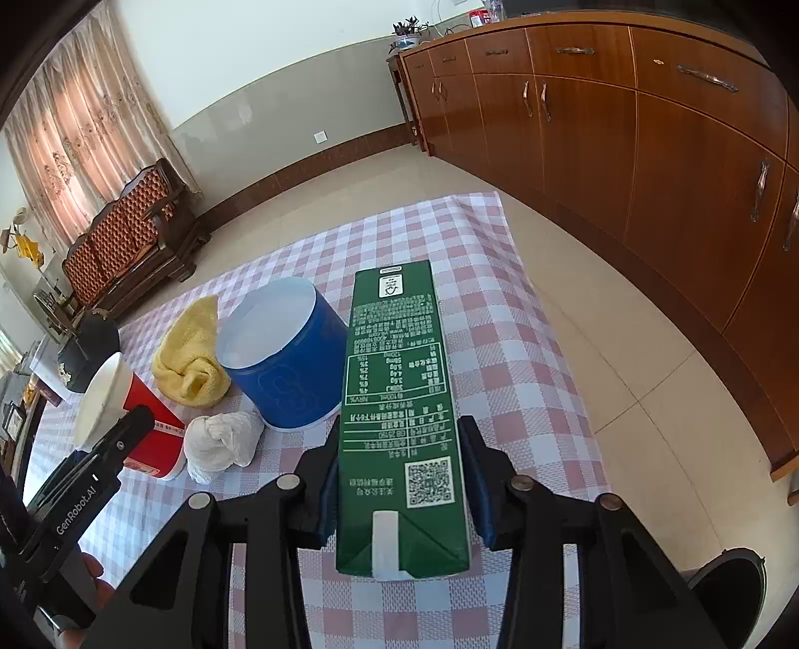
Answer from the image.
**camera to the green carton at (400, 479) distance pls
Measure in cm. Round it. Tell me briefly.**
From the viewpoint of this photo, the green carton at (400, 479) is 8 centimetres away.

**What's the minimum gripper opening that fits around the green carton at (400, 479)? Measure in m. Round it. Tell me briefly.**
The estimated width of the green carton at (400, 479) is 0.04 metres.

